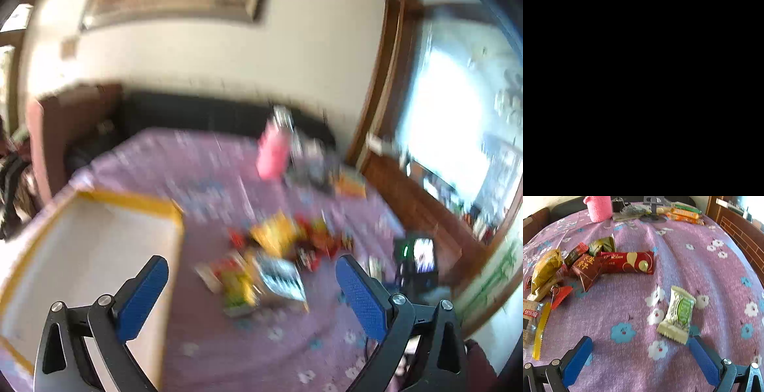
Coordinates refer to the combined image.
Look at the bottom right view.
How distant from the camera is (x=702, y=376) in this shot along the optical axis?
0.082 meters

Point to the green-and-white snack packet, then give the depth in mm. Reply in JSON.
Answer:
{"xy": [679, 314], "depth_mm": 110}

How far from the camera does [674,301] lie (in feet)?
0.386

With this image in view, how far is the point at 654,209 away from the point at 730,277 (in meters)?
0.297

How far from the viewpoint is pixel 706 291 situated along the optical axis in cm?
13.6

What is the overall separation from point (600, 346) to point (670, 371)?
0.241ft

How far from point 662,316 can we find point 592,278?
0.090m

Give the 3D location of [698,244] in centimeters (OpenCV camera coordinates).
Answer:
(11.7, -10.6, 21.2)

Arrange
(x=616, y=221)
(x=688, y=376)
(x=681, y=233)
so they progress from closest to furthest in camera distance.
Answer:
(x=688, y=376)
(x=681, y=233)
(x=616, y=221)

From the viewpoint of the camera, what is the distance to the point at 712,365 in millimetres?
61

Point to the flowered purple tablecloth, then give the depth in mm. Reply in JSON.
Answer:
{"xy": [704, 264], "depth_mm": 173}

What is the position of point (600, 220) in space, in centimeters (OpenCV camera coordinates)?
(-13.5, -24.1, 30.7)

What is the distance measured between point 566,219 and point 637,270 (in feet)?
1.915

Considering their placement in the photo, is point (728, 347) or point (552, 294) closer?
point (728, 347)

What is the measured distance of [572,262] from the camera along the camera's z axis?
16.4 cm

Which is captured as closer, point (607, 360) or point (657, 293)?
point (607, 360)

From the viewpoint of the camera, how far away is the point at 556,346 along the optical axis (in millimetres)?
99

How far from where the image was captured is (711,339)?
101mm

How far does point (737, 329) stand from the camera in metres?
0.109
